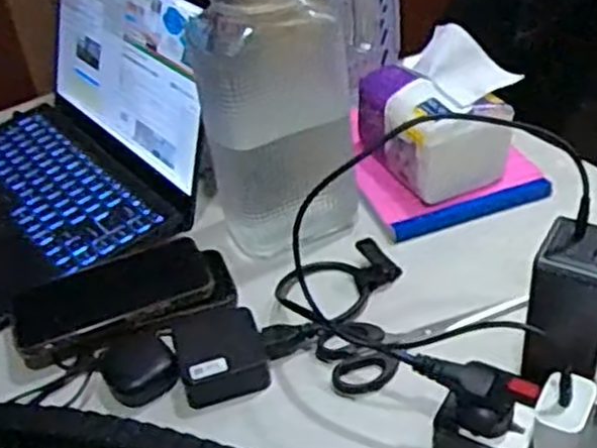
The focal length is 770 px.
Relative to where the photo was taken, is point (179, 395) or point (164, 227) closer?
point (179, 395)

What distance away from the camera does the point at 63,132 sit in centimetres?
89.4

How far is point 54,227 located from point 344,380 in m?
0.355

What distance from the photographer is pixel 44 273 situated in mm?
710

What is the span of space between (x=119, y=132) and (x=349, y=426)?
1.434ft

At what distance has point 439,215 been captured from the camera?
73.0 cm

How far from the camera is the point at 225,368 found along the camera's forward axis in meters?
0.575

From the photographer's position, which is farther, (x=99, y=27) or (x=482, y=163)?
(x=99, y=27)

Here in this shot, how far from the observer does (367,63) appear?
0.884m

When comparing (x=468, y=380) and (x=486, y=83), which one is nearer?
(x=468, y=380)

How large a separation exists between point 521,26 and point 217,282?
2.005 feet

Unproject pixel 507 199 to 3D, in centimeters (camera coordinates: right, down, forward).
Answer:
(20.1, -2.4, 74.3)

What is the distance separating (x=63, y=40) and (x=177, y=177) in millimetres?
298

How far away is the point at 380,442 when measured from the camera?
1.785ft

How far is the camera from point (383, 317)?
637 mm

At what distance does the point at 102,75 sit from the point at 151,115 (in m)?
0.117

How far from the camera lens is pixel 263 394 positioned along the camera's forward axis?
1.910 feet

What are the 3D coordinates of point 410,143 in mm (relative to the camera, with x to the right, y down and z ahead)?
(104, -74, 712)

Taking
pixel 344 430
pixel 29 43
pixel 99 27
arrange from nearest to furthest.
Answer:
1. pixel 344 430
2. pixel 99 27
3. pixel 29 43

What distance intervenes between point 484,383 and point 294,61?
11.50 inches

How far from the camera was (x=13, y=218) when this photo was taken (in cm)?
78.8

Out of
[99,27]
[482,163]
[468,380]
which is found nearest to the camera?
[468,380]

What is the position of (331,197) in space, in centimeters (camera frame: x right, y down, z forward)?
(3.2, -2.6, 73.2)
